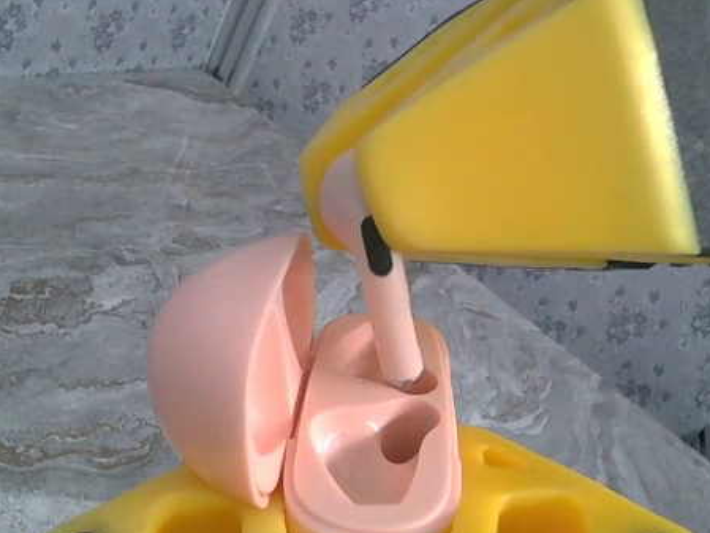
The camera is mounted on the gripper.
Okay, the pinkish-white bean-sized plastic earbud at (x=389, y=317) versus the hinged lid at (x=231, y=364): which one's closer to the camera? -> The hinged lid is closer to the camera.
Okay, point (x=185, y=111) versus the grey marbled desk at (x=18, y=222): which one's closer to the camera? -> The grey marbled desk at (x=18, y=222) is closer to the camera.
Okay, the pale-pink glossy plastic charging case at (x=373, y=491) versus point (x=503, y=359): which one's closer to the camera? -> The pale-pink glossy plastic charging case at (x=373, y=491) is closer to the camera.
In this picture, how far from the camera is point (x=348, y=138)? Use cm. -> It's about 9.0 cm away.
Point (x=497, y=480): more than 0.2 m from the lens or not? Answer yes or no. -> no
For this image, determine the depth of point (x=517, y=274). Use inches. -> Somewhere near 29.1 in.
